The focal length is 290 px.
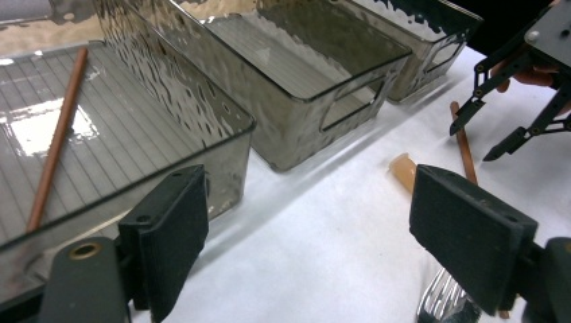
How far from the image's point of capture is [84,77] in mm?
274

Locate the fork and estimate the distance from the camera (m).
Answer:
[449, 304], 0.195 m

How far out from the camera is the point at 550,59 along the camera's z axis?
236 mm

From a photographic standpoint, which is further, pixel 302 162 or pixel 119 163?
pixel 302 162

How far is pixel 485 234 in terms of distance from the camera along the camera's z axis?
0.229 feet

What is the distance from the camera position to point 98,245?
0.207 feet

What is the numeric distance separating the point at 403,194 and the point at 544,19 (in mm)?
178

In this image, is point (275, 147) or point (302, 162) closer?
point (275, 147)

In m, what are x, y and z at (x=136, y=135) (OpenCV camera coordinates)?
(-0.122, -0.022, 0.239)

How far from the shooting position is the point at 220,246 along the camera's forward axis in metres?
0.192

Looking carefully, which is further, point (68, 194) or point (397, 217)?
point (397, 217)

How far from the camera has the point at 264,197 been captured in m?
0.224

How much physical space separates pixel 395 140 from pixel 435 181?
0.225 metres

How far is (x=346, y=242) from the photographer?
0.211m

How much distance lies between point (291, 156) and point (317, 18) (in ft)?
0.614

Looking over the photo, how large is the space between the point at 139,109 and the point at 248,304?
19.0 centimetres

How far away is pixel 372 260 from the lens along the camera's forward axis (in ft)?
0.676

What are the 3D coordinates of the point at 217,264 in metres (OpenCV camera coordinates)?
(-0.043, 0.065, 0.185)
